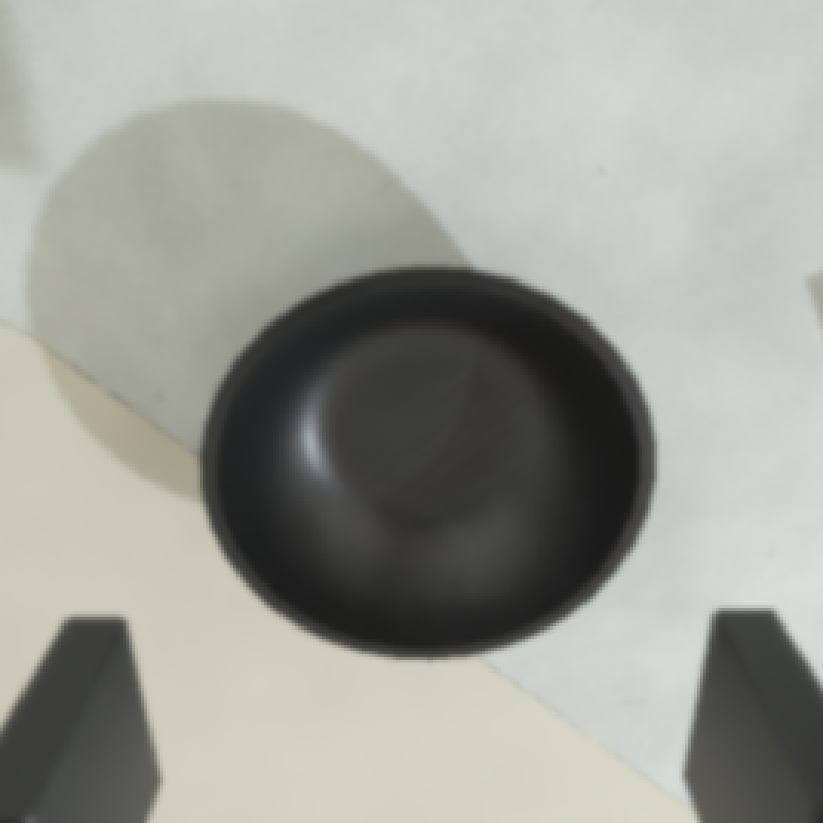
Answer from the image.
Operator: I'm aiming for pixel (250, 314): left or right from here?
Robot: Left.
Operator: Along the direction of approach, how far does the bowl @ (428, 462) lie ahead of the tips? Give it in inches.
Robot: 3 inches.
Operator: how far do the fingers have to go forward to get to pixel (250, 314)
Give it in inches.
Robot: 3 inches.
